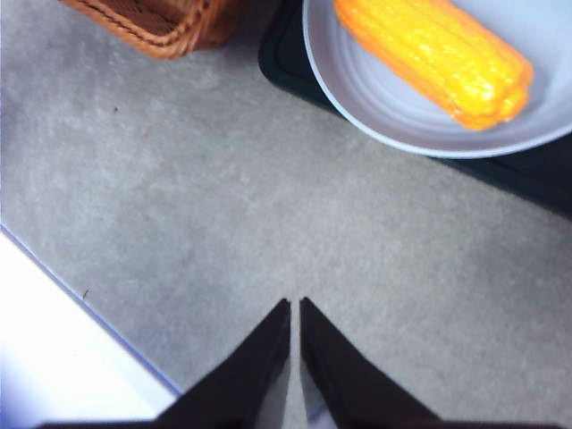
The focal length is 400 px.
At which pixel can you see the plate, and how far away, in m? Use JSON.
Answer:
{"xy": [357, 93], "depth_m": 0.258}

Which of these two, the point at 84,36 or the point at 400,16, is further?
the point at 84,36

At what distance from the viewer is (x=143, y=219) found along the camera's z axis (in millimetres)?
323

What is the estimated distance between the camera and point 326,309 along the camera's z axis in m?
0.259

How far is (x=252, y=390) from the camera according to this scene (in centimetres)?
7.3

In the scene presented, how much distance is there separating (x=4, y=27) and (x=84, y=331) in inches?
13.25

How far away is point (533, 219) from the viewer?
0.741 ft

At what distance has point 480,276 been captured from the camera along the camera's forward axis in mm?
231

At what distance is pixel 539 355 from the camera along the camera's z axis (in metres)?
0.216

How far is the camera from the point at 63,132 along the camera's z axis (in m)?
0.370

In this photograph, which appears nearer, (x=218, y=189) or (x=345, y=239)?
(x=345, y=239)

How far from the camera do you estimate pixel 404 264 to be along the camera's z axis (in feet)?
0.810

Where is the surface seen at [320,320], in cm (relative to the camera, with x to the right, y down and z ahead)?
(0.7, 2.7, 10.3)

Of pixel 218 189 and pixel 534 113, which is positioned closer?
pixel 534 113

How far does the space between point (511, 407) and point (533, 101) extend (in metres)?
0.168

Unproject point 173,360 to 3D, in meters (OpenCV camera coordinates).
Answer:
(-0.087, 0.108, 0.297)

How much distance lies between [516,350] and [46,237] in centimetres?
37.3

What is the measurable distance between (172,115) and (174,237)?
0.098 metres
